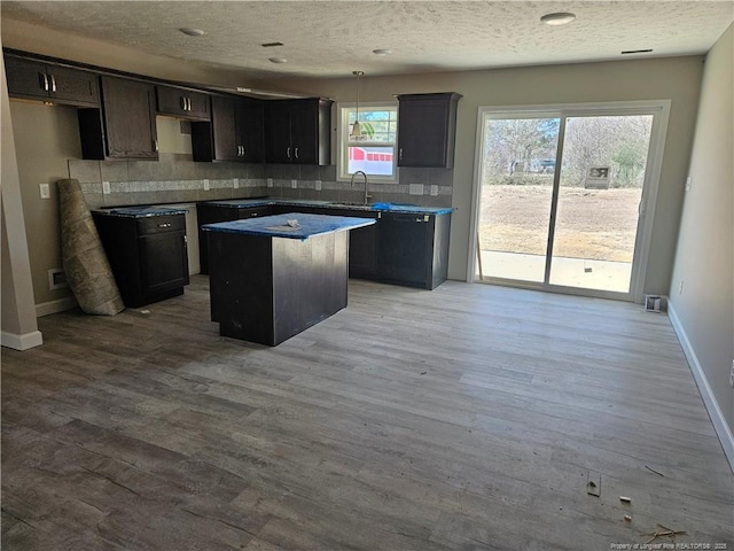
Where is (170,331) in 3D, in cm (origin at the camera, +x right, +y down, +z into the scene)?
(-167, 47, 403)

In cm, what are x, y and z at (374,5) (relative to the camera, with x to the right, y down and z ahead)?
(5, -187, 329)

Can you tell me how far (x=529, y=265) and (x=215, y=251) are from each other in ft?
12.2

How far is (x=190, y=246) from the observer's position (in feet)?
19.7

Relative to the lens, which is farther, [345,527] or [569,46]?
[569,46]

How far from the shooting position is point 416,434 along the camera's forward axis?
2.55 metres

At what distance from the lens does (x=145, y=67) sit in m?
5.15

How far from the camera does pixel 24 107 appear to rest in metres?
4.05

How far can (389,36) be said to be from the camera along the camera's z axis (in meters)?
4.10

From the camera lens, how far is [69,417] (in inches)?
104

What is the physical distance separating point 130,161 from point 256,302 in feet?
8.02

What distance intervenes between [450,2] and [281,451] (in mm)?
3018

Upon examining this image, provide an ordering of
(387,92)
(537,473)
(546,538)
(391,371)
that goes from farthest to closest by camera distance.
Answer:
(387,92), (391,371), (537,473), (546,538)

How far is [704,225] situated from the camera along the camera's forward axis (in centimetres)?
368

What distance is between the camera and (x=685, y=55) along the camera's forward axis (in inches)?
180

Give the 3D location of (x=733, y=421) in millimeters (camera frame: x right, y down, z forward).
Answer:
(1873, 747, 2426)

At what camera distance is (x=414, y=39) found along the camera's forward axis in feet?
13.8

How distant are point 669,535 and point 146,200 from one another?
17.5 feet

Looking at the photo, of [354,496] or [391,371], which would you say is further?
[391,371]

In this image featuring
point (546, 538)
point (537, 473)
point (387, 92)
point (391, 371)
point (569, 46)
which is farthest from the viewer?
point (387, 92)

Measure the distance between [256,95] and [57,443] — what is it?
530 centimetres

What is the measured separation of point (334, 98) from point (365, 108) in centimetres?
47

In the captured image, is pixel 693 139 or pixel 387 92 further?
pixel 387 92
